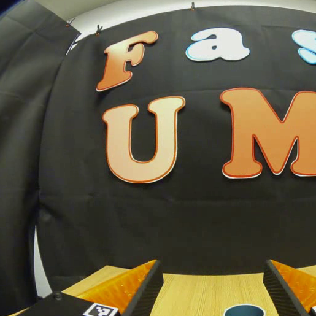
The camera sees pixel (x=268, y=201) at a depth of 55.5 centimetres.
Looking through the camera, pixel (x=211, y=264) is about 58.9 centimetres away.
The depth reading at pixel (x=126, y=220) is 70.0 centimetres.
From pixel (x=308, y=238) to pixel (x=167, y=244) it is 52.3 centimetres.
